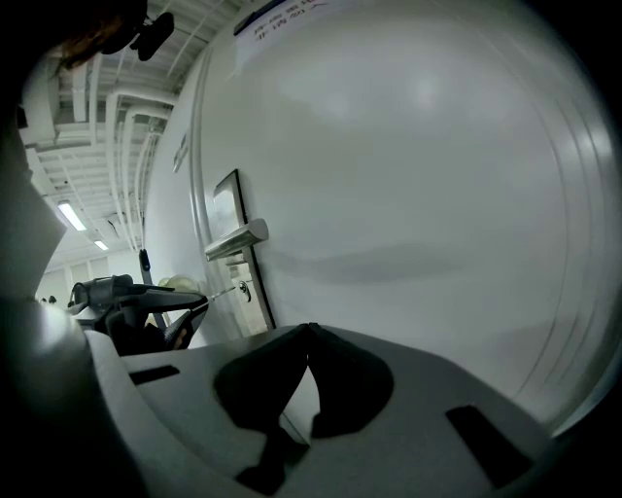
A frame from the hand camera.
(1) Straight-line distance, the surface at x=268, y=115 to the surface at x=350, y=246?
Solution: The real-world distance between the surface at x=268, y=115 and the surface at x=350, y=246 is approximately 21.9 cm.
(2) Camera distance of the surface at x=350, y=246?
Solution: Seen from the camera, the surface at x=350, y=246 lies at a depth of 15.0 cm.
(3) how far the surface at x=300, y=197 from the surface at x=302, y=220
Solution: The distance separating the surface at x=300, y=197 and the surface at x=302, y=220 is roughly 2.7 cm.
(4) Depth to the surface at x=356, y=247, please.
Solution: The depth at the surface at x=356, y=247 is 14.7 cm.
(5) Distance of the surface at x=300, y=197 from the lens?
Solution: Looking through the camera, the surface at x=300, y=197 is about 16.7 cm away.
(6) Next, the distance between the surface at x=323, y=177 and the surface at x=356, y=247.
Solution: The surface at x=356, y=247 lies at a distance from the surface at x=323, y=177 of about 8.3 cm.
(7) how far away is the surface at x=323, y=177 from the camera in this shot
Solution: From the lens, the surface at x=323, y=177 is about 15.0 cm away.
